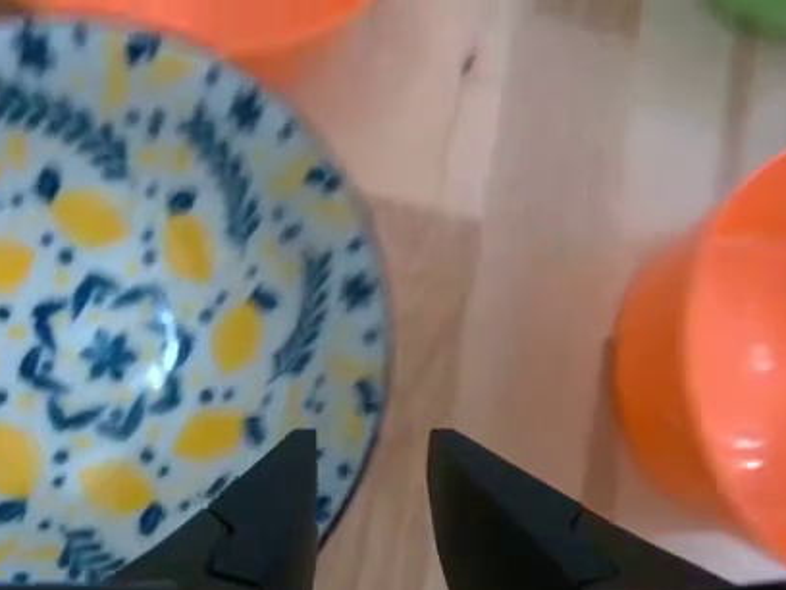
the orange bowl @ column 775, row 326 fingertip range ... 6 in
